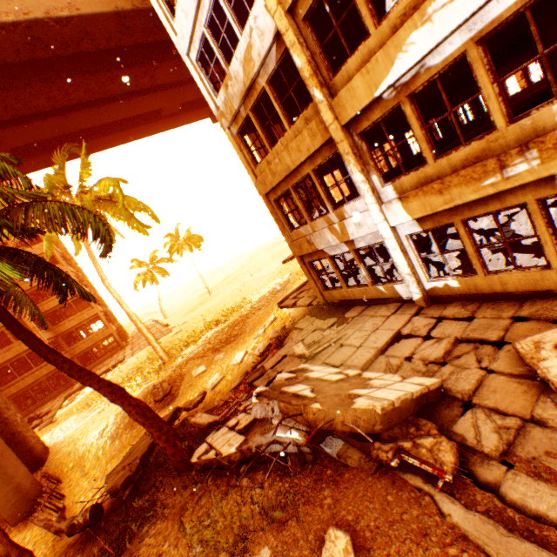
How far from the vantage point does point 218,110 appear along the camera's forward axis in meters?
11.2

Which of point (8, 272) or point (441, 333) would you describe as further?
point (441, 333)

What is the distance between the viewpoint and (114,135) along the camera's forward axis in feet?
69.8

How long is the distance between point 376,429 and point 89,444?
17317 millimetres

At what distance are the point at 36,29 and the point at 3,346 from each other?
121 ft

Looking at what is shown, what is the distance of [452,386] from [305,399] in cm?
279

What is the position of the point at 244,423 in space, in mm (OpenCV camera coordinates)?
(-824, 3473, 6676)

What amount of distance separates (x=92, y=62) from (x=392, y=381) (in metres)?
21.1

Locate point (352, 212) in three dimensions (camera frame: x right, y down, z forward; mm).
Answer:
(2337, -2088, 8852)

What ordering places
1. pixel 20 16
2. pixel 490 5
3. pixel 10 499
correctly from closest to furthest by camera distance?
pixel 490 5, pixel 20 16, pixel 10 499

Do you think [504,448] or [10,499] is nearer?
[504,448]

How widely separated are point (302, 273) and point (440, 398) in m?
18.8

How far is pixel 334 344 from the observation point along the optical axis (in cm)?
925

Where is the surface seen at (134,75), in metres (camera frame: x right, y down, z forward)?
(-8.73, -12.31, 16.88)

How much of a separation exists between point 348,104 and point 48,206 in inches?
321

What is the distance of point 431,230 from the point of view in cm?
726

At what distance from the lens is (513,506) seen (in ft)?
10.9

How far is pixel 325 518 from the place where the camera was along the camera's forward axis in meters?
3.98

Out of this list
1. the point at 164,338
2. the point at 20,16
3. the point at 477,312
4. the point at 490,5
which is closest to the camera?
the point at 490,5

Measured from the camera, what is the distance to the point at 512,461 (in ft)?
12.4

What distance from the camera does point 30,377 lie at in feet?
88.7

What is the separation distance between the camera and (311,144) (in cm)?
848

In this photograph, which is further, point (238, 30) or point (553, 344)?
point (238, 30)
